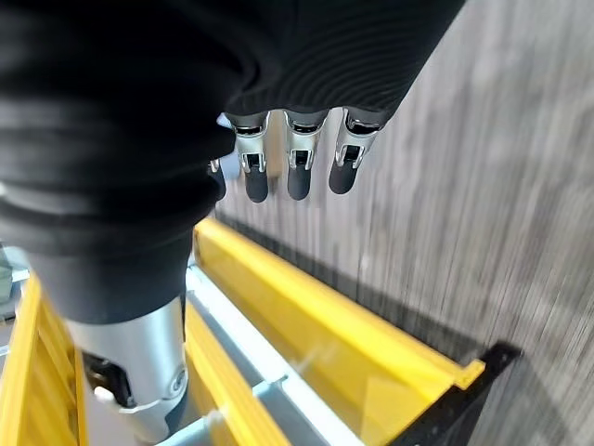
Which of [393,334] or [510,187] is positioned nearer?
[510,187]

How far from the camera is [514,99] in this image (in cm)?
43.7

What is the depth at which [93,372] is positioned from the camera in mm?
63

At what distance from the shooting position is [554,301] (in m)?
0.470

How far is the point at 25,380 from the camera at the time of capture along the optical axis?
547 mm

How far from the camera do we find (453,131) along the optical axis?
515 mm

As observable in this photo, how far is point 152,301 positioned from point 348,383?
72.1cm

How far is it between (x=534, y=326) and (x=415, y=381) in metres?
0.224

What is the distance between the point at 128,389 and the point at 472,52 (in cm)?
60.5

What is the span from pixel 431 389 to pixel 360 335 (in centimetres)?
14.8

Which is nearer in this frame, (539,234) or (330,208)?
(539,234)

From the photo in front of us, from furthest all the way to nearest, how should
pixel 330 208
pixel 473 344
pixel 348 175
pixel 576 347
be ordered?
pixel 330 208 → pixel 473 344 → pixel 576 347 → pixel 348 175

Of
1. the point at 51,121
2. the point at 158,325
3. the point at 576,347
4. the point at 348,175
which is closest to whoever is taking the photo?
the point at 51,121

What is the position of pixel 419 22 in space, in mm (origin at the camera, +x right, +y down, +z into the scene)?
(29, -45, 62)

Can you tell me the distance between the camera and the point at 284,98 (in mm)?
77

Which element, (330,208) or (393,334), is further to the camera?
(330,208)

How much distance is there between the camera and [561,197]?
0.429 m

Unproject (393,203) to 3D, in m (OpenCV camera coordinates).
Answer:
(0.246, -0.074, 0.655)

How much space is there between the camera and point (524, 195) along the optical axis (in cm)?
46.3

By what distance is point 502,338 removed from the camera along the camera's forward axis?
55.0cm

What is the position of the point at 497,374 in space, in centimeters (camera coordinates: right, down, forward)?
(35.2, 22.5, 48.0)

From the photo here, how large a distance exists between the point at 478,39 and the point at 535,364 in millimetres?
553

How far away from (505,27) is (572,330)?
47.2 cm
